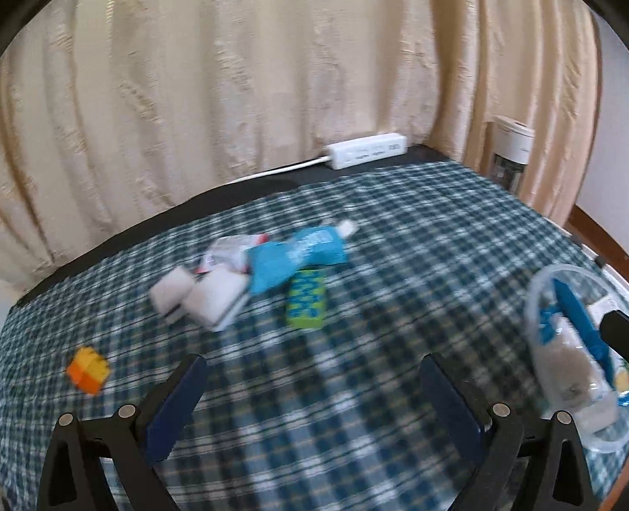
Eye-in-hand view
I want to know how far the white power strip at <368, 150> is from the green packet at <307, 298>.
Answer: About 36.7 cm
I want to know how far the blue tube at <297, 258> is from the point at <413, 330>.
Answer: About 12.6 cm
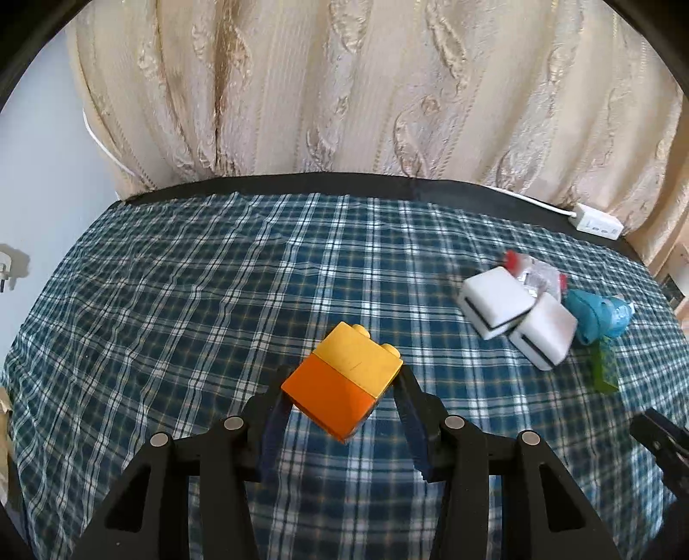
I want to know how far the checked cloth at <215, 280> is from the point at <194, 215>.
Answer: About 14.2 cm
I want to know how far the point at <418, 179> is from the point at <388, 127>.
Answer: About 9.2 cm
